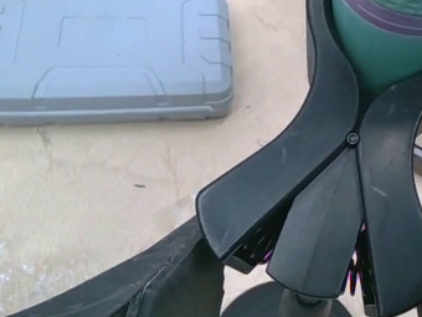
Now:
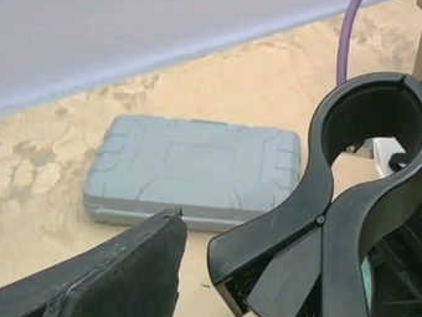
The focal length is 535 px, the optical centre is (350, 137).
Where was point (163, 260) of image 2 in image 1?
on the gripper
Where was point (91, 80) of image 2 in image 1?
out of view
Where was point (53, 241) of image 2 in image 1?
out of view
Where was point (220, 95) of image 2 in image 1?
out of view
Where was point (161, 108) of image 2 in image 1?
out of view
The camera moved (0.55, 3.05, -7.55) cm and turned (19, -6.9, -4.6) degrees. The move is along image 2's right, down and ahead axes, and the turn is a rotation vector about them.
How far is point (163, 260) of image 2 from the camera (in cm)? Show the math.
Same point in image 1: it moves with the camera, so can't triangulate
Depth ≈ 12.8 cm
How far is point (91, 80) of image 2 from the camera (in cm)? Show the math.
Same point in image 1: out of view, so can't triangulate
Depth ≈ 66.0 cm
